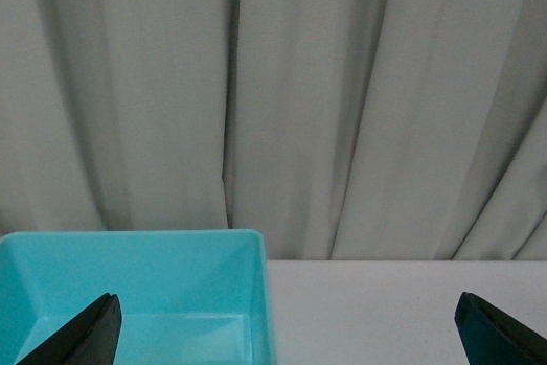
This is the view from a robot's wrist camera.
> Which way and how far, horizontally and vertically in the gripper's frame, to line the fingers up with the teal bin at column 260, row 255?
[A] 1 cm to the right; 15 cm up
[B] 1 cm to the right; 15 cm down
[B]
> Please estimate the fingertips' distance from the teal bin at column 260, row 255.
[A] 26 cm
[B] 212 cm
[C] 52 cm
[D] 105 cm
[A]
